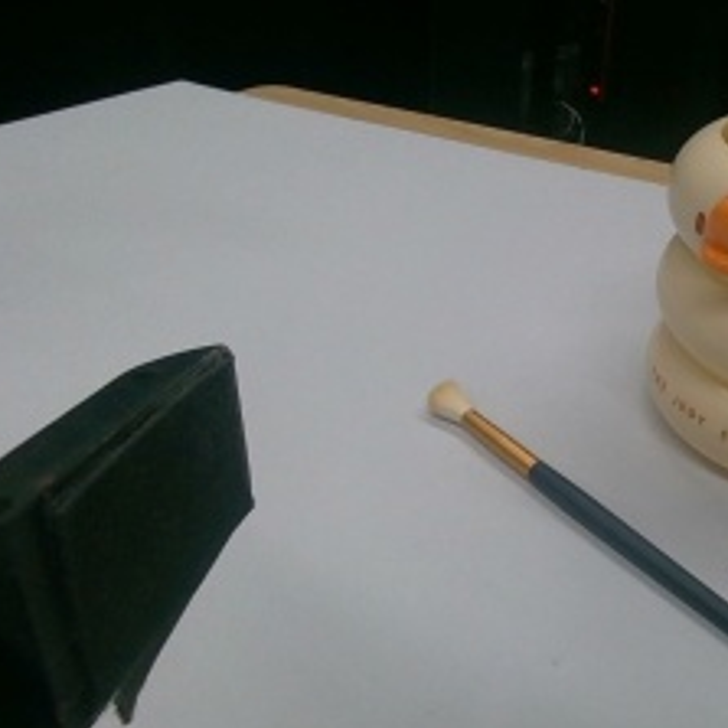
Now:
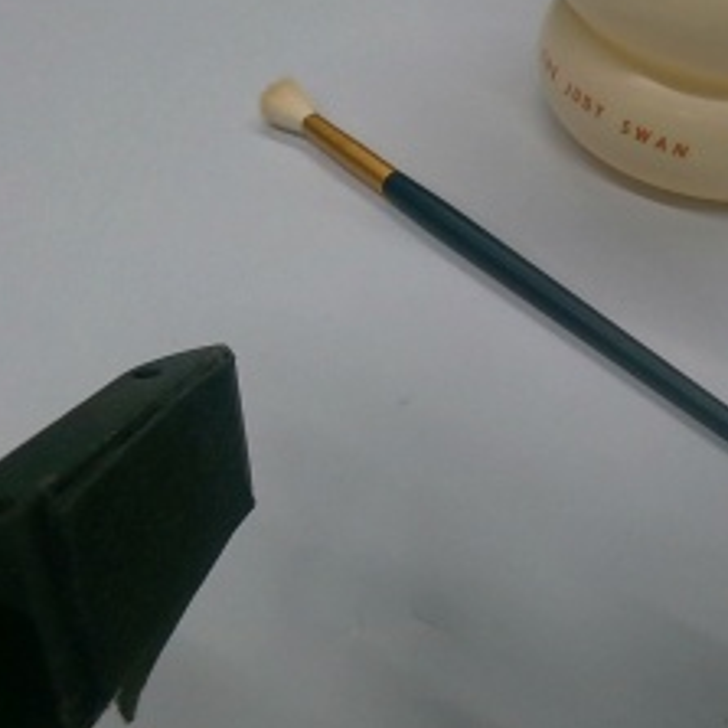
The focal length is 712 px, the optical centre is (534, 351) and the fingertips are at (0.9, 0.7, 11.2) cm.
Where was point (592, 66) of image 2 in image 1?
[695, 386]
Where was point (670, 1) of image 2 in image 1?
out of view
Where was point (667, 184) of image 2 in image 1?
out of view
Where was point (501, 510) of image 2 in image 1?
out of view
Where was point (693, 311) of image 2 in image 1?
out of view
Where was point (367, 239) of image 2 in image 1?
[516, 517]
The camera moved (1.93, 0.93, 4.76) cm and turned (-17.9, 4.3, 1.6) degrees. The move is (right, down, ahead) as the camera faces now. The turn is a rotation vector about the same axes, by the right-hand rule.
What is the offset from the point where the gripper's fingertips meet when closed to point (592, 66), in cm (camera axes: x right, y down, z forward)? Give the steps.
Match in image 1: (695, 386)
Lens distortion: small
With the camera's turn undone = (695, 386) rotated by (17.9, -4.3, -1.6) degrees = (642, 156)
Shift in y = 156 - 66 = 90 px
Pixels from centre = 156 - 351 = -195 px
Depth = (focal length * move down - pixels from centre * move ahead) / shift = (712 * 0.93 - (-195) * 4.76) / 90 = (662.16 - (-928.2)) / 90 = 1590.36 / 90 = 17.7 cm
Right of the camera = (x - centre x) * depth / focal length = (592 - 534) * 17.7 / 712 = 1.4 cm
Down from the camera = (y - centre y) * depth / focal length = (66 - 351) * 17.7 / 712 = -7.1 cm
From the fingertips = (right, down, depth) - fingertips = (1.4, -7.1, 17.7) - (0.9, 0.7, 11.2) = (0.5, -7.8, 6.5) cm
Would the fingertips close on that exact spot? no
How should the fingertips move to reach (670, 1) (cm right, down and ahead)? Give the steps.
Match in image 1: out of view, so can't triangulate
Estimated depth ~ 14.4 cm
Right of the camera = (x - centre x) * depth / focal length = (670 - 534) * 14.4 / 712 = 2.8 cm
Down from the camera = (y - centre y) * depth / focal length = (1 - 351) * 14.4 / 712 = -7.1 cm
From the fingertips = (right, down, depth) - fingertips = (2.8, -7.1, 14.4) - (0.9, 0.7, 11.2) = (1.9, -7.8, 3.2) cm
Would the fingertips close on that exact spot? no
